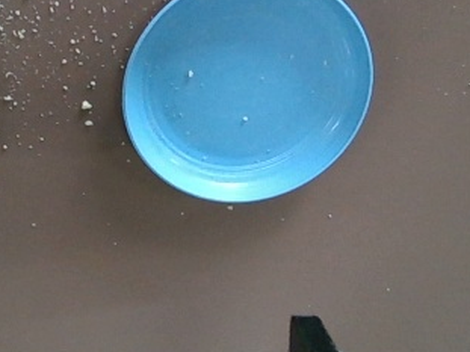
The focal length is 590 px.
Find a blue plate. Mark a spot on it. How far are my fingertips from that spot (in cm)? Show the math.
Where the fingertips would meet: at (119, 329), depth: about 16.4 cm
Blue plate: at (250, 74), depth: about 46.9 cm
Ahead = object depth - fingertip depth = 46.9 - 16.4 = 30.5 cm
Right of the fingertips: about 8.5 cm
Down from the fingertips: about -8.9 cm
Total distance = sqrt(ahead^2 + right^2 + down^2) = sqrt(30.5^2 + 8.5^2 + (-8.9)^2) = 32.9 cm
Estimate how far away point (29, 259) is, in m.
0.53
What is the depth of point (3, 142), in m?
0.48
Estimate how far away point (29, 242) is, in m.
0.52
